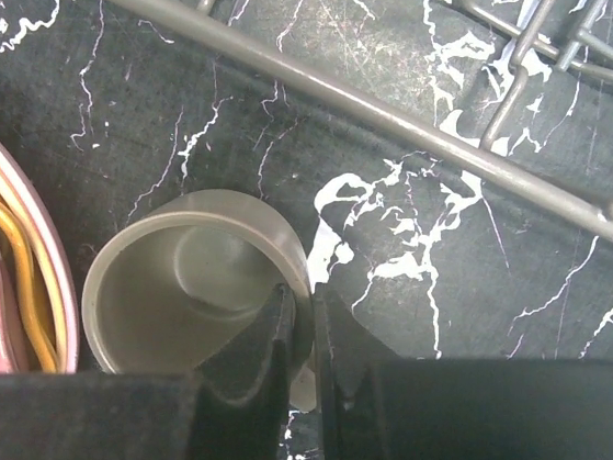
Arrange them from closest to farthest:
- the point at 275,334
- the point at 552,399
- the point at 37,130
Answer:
the point at 552,399 < the point at 275,334 < the point at 37,130

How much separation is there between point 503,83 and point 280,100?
0.262ft

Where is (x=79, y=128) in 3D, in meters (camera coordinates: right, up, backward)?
(-0.082, 0.037, -0.173)

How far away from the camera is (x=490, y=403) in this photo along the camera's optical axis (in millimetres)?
32

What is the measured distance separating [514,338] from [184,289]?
136 millimetres

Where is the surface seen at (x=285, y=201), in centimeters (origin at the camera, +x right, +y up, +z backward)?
(-0.8, 1.1, -18.1)

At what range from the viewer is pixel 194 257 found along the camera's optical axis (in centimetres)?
16.9

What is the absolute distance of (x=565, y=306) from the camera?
193 millimetres

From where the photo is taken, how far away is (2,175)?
14.4 cm

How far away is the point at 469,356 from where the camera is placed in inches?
7.86

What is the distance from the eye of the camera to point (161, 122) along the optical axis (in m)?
0.172

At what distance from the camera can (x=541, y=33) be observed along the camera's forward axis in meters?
0.162

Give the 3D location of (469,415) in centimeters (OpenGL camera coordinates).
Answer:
(1.1, -1.2, -3.1)

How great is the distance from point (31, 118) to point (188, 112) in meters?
0.057

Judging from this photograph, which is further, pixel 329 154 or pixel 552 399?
pixel 329 154

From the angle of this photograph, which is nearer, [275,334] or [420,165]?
[275,334]

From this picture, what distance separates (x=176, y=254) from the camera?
16.7 centimetres

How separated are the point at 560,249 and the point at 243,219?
130mm

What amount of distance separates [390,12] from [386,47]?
11 mm

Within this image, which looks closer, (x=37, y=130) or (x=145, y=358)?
(x=145, y=358)

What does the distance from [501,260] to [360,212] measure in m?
0.060

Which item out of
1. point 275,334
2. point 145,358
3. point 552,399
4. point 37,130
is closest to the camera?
point 552,399

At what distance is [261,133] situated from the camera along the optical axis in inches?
6.82
